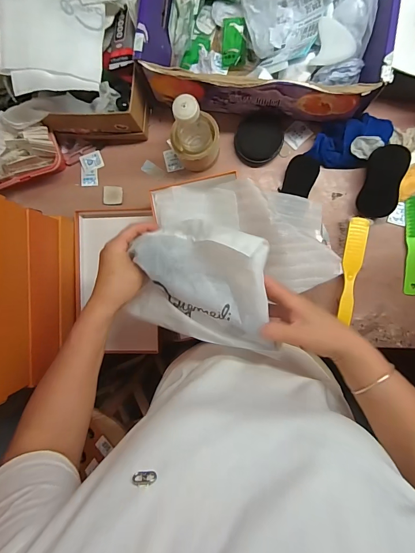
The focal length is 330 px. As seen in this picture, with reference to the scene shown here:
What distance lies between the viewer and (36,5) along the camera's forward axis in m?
0.528

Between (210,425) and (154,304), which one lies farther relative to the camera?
(154,304)

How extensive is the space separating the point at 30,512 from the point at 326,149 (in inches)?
26.67

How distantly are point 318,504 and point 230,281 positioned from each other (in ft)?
0.770

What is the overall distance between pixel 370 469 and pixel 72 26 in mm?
716

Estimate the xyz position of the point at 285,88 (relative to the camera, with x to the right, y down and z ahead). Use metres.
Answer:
(0.128, -0.309, 0.533)

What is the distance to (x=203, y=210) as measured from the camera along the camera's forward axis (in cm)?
61.7

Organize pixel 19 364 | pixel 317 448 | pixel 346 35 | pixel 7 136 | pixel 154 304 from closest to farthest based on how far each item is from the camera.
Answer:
pixel 317 448 < pixel 154 304 < pixel 19 364 < pixel 346 35 < pixel 7 136

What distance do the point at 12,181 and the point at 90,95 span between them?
233 mm

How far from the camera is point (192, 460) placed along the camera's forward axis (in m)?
0.259

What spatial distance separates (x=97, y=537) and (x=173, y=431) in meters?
0.093

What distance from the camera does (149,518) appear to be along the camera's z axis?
0.222 metres

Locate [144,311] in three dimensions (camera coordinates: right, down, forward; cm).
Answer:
(-8.9, 5.0, 46.1)

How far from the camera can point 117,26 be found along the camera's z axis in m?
0.597

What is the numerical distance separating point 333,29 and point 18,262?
2.148ft

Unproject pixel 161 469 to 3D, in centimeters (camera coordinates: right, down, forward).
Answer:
(-3.6, 15.0, 25.3)

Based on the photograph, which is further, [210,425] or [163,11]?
[163,11]

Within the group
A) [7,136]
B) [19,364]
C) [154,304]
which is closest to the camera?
[154,304]

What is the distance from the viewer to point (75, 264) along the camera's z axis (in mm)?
664

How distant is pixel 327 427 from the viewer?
0.980ft

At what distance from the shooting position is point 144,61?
20.81 inches

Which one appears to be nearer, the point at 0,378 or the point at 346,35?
the point at 0,378

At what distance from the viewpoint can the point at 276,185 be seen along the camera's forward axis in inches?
26.14
